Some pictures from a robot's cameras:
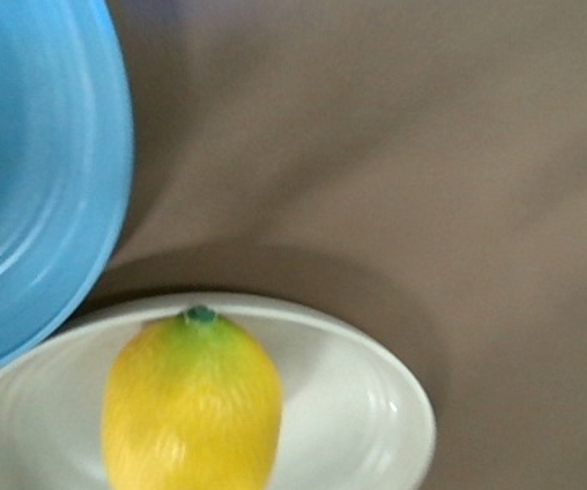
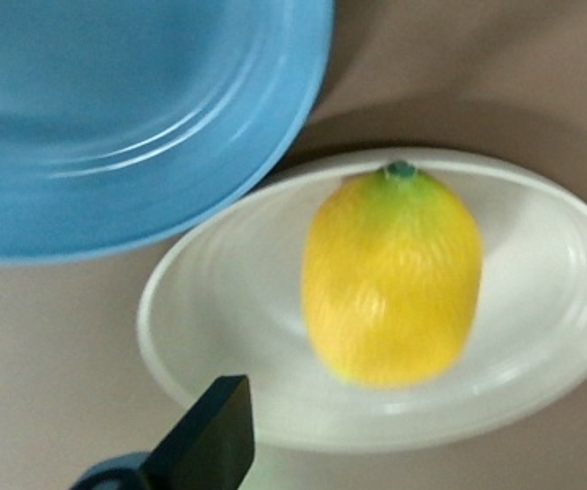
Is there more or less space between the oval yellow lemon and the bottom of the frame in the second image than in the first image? More.
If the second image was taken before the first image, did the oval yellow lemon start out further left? No.
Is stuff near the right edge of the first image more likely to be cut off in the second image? Yes.
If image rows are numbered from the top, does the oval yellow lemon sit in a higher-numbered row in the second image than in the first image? No.
